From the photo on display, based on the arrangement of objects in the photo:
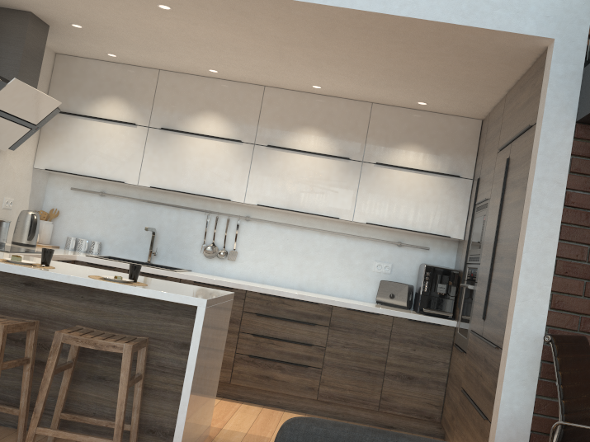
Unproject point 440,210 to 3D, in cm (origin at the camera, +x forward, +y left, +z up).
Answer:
(560, -112, 8)

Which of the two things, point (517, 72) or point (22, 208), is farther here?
point (22, 208)

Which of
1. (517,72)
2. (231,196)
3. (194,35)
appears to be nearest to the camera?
(517,72)

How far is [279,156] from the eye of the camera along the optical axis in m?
5.73

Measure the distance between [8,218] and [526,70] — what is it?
3919mm

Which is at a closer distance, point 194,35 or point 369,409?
point 194,35

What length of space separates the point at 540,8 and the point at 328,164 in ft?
7.94

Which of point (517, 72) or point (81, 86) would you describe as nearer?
point (517, 72)

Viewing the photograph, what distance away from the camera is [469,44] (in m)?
3.87

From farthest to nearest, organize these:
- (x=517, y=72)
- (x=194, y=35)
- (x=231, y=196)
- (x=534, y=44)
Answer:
1. (x=231, y=196)
2. (x=194, y=35)
3. (x=517, y=72)
4. (x=534, y=44)

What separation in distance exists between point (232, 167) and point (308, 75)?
1.03 metres

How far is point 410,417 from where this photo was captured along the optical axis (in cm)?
532

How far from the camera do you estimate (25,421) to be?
12.1 feet

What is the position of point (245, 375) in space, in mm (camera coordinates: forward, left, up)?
(5394, 360, -1129)

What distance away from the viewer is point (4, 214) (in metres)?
5.58

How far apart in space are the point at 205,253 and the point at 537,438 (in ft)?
10.7

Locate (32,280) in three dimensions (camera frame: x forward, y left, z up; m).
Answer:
(3.93, 1.39, -0.32)

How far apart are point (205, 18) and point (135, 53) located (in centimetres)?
137

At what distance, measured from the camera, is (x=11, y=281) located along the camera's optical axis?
3938 millimetres

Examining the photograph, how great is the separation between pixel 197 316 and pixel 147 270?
1.97 meters

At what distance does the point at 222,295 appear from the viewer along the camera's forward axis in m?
4.02

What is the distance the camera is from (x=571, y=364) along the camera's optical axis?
3142 mm

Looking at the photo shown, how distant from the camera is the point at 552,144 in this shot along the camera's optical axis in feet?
11.5
